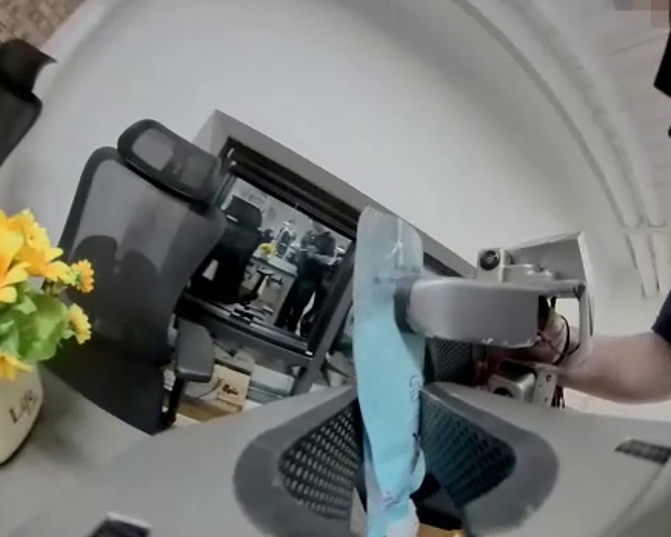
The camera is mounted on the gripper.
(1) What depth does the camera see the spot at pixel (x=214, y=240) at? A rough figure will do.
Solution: About 0.77 metres
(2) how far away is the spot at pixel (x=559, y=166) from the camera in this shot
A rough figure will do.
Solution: About 1.30 metres
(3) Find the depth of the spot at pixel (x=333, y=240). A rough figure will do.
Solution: About 1.34 metres
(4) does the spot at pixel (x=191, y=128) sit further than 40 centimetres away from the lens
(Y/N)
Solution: Y
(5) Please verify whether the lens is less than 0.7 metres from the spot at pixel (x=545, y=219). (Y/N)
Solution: N
